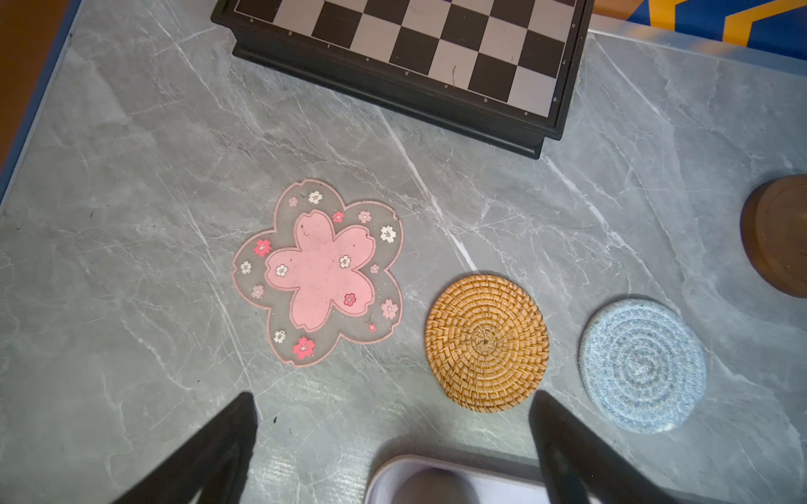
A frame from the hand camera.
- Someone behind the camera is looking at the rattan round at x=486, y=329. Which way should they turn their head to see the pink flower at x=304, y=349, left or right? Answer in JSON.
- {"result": "left"}
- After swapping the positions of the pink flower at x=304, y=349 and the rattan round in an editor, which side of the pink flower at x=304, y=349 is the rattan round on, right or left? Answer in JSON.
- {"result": "left"}
